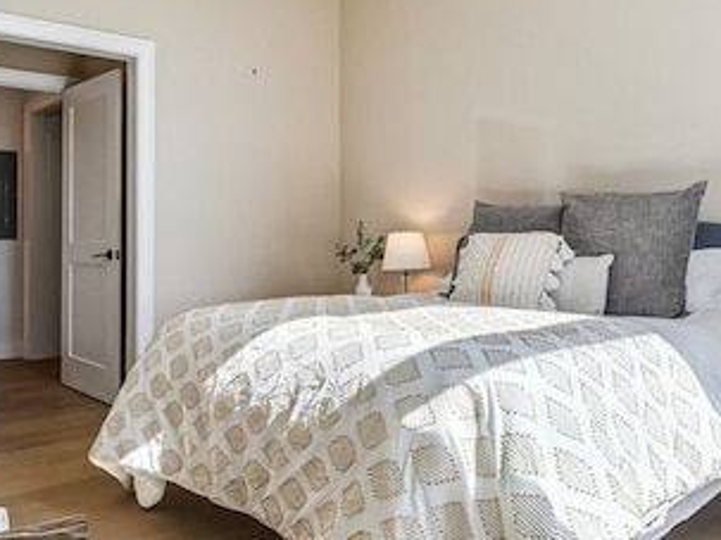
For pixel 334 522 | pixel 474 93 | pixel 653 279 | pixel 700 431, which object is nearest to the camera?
pixel 334 522

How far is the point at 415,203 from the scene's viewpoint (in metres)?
4.50

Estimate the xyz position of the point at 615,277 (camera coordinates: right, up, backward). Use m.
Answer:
(1.02, -0.02, -3.08)

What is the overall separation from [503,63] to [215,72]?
5.47ft

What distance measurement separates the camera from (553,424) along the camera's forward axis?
168 centimetres

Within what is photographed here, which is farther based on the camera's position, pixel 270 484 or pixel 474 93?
pixel 474 93

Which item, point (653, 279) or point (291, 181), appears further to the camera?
point (291, 181)

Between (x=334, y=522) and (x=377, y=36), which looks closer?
(x=334, y=522)

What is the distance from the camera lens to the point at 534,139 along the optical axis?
390cm

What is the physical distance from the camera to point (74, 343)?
4.68m

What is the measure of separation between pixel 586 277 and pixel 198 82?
8.06 feet

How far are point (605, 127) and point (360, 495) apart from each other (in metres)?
2.55

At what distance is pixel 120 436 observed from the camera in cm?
257

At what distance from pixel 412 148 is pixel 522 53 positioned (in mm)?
882

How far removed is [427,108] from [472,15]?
58 centimetres

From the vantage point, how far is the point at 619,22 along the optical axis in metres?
3.57

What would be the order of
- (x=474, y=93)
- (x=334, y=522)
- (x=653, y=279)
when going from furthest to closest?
1. (x=474, y=93)
2. (x=653, y=279)
3. (x=334, y=522)

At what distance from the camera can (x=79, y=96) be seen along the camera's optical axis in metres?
4.60

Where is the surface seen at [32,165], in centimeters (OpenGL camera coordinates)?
(-281, 89, -576)

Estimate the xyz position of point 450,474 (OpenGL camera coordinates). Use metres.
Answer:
(0.19, -0.45, -1.63)

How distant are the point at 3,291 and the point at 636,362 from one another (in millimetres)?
5309

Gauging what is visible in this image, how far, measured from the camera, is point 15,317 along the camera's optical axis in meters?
5.84

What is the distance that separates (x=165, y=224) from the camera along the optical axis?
4.03 meters
